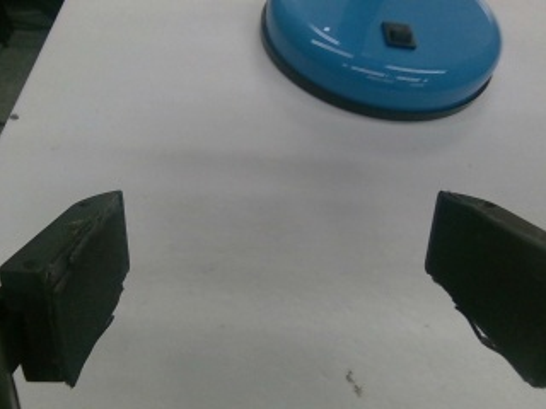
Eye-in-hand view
1. Between the point at (87, 174) and the point at (277, 62), which is further from where the shot was taken?
the point at (277, 62)
2. Guess how far the small black switch seen at (398, 33) is from the lens. In millimeters, please.
204 mm
3. does the point at (406, 222) sit closer to the lens than the point at (458, 116) does
(yes/no)
yes
4. Between the small black switch seen at (398, 33) and the point at (458, 116), how far is it, in millimeters?
57 mm
